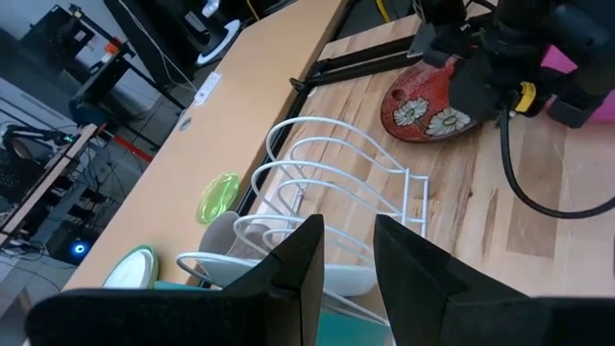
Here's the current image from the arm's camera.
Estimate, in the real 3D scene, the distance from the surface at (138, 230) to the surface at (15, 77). 2966 mm
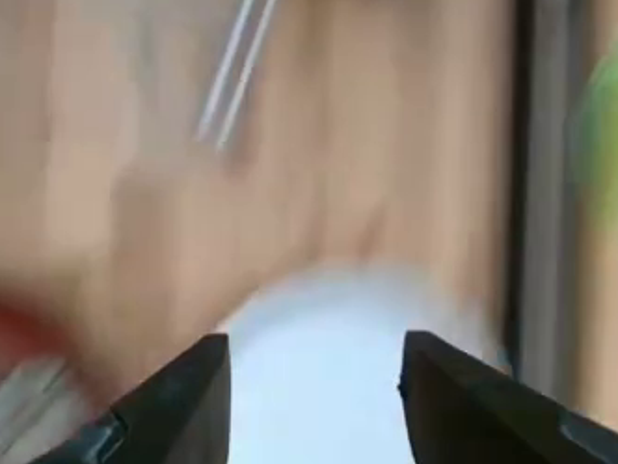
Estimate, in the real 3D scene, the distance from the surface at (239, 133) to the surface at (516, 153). 211 mm
